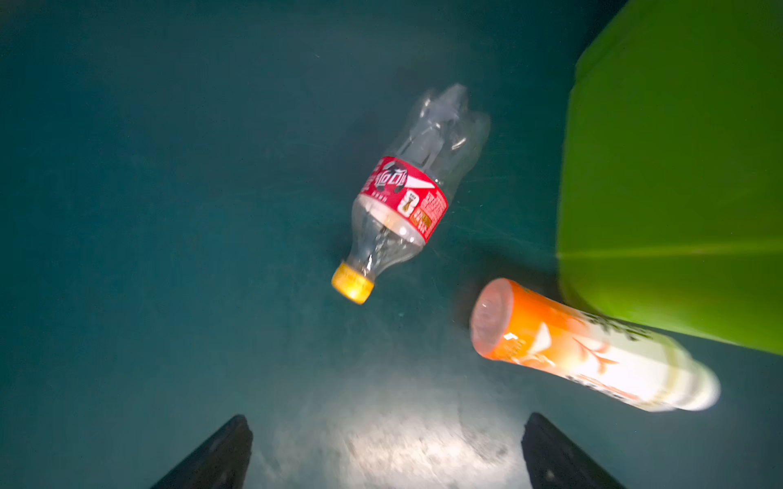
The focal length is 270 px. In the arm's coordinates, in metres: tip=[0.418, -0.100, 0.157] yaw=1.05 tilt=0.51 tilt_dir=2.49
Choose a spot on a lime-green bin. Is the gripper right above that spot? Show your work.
Lime-green bin: pixel (669, 169)
Where the gripper would land: (371, 335)
Gap right in the picture: about 0.167 m
Gap up in the picture: about 0.104 m
Picture right, in the arm's axes = (cos(yaw), sin(yaw)) = (cos(1.05), sin(1.05)) = (0.498, 0.867)
Picture up, in the arm's axes = (-sin(yaw), cos(yaw)) = (-0.867, 0.498)
Move = gap right * picture right + gap up * picture up = 0.167 * (0.498, 0.867) + 0.104 * (-0.867, 0.498) = (-0.007, 0.197) m
New position = tip + move = (0.418, -0.100) + (-0.007, 0.197) = (0.411, 0.097) m
Length of the move = sqrt((-0.007)^2 + 0.197^2) = 0.197 m
Lined up (within 0.02 m)? 0.197 >= 0.02, so no
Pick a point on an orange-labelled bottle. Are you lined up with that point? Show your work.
Orange-labelled bottle: pixel (593, 351)
Where the gripper would land: (371, 335)
Gap right in the picture: about 0.160 m
Gap up in the picture: about -0.004 m
Picture right, in the arm's axes = (cos(yaw), sin(yaw)) = (cos(1.05), sin(1.05)) = (0.498, 0.867)
Picture up, in the arm's axes = (-sin(yaw), cos(yaw)) = (-0.867, 0.498)
Move = gap right * picture right + gap up * picture up = 0.160 * (0.498, 0.867) + (-0.004) * (-0.867, 0.498) = (0.083, 0.137) m
New position = tip + move = (0.418, -0.100) + (0.083, 0.137) = (0.501, 0.037) m
Length of the move = sqrt(0.083^2 + 0.137^2) = 0.160 m
Lined up (within 0.02 m)? 0.160 >= 0.02, so no
